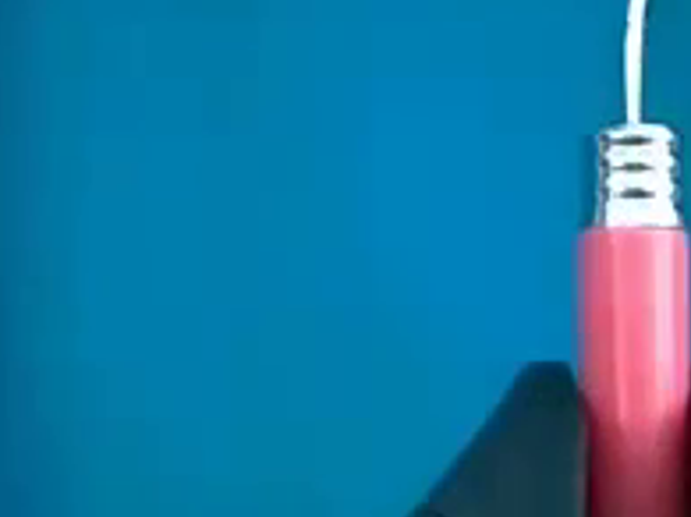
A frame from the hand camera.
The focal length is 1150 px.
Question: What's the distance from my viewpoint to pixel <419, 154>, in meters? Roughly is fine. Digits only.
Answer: 0.20

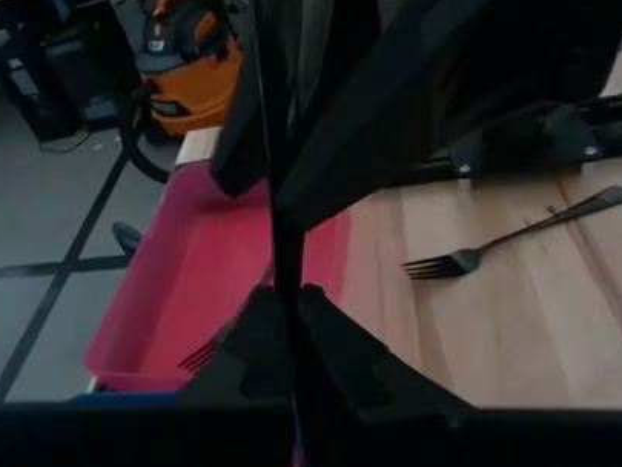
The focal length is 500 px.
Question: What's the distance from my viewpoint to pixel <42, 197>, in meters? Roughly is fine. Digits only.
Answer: 2.30

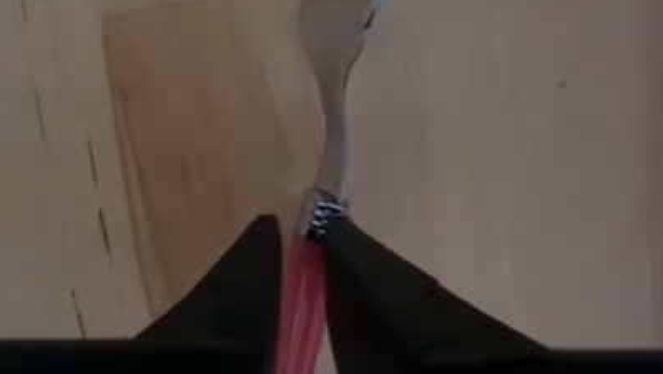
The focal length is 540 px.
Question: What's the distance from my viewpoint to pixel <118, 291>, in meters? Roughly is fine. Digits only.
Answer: 0.12

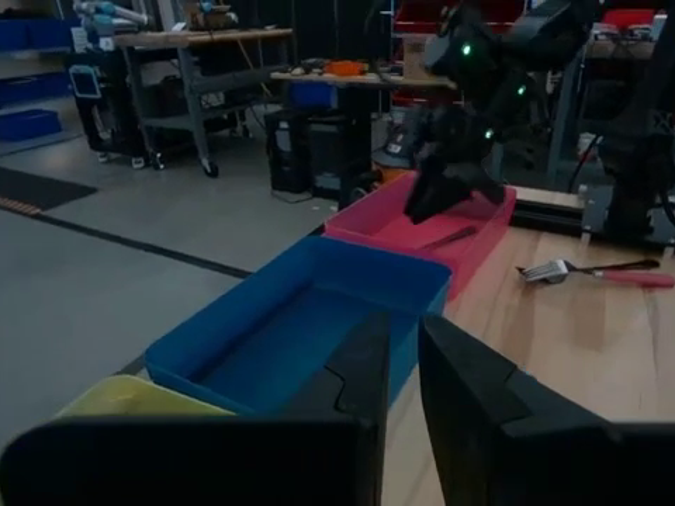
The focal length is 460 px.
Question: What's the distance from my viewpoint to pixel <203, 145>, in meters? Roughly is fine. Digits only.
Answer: 3.66

